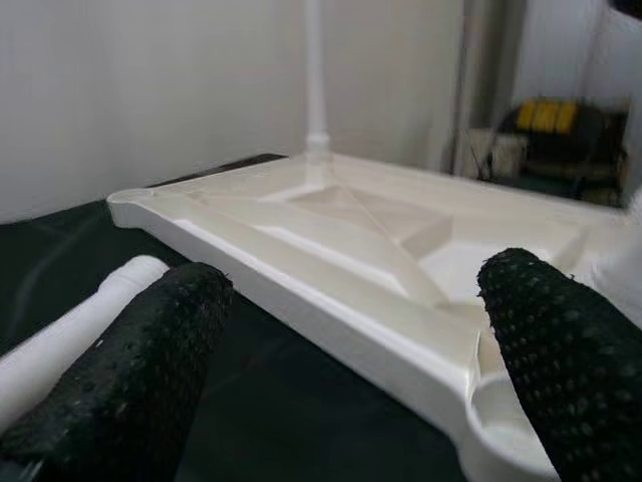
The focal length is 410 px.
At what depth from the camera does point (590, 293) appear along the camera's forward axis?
0.075 m

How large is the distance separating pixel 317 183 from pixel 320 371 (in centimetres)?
40.0

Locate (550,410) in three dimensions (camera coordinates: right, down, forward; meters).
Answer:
(0.040, 0.029, 0.070)

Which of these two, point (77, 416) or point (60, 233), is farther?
point (60, 233)

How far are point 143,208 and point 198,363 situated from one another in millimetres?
452

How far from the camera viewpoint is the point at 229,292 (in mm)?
100

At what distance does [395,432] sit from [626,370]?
0.196 m

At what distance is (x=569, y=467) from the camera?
0.217ft

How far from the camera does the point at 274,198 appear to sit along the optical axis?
589 millimetres

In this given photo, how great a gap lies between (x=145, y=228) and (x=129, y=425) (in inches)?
18.54

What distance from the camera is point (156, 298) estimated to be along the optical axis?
0.073 metres

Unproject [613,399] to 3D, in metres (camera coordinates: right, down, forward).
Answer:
(0.044, 0.024, 0.061)

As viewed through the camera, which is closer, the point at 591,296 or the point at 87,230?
the point at 591,296

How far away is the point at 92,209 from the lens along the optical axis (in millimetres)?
570

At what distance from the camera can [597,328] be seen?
6.6 centimetres

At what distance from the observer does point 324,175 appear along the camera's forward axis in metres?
0.658

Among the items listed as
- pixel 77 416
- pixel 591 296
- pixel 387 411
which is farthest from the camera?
pixel 387 411

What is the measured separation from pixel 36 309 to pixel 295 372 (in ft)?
0.759

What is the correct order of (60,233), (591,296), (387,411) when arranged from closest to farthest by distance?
(591,296)
(387,411)
(60,233)

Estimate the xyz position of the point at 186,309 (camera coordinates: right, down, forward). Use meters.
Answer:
(-0.025, 0.013, 0.075)

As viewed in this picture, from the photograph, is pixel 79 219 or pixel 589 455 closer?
pixel 589 455

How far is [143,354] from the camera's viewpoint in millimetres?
62

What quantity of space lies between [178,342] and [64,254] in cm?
44.7
